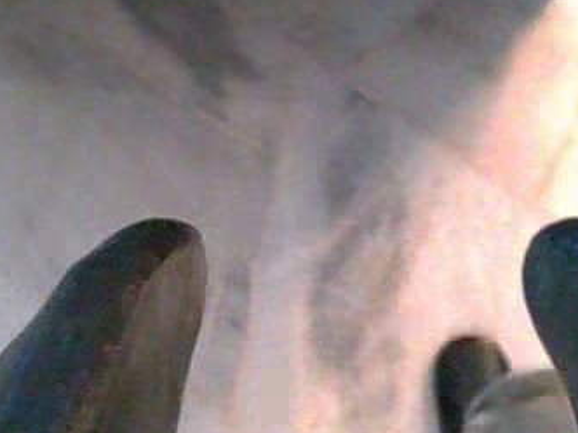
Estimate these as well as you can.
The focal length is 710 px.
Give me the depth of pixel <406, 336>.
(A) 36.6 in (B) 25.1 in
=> (B)
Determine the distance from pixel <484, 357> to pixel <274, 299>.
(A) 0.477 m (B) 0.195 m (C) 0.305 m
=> (B)
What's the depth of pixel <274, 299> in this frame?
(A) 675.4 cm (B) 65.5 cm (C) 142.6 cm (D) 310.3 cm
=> (B)
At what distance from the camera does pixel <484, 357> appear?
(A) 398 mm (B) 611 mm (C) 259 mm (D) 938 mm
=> (B)
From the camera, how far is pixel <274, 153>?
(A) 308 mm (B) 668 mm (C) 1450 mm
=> (B)
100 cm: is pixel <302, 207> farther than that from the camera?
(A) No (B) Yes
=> (A)
